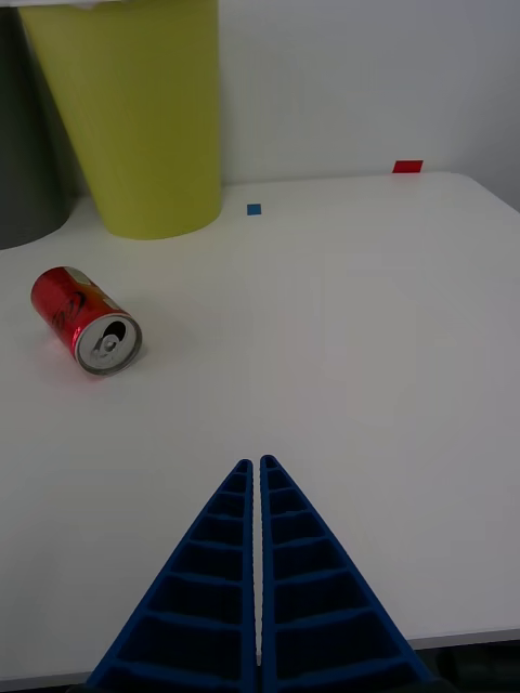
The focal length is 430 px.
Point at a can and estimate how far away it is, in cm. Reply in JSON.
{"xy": [86, 319], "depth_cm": 30.4}
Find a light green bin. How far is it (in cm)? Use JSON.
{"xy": [137, 114], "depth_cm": 42.0}
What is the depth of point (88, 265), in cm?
47.3
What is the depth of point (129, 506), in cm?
24.4
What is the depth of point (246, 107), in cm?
59.3
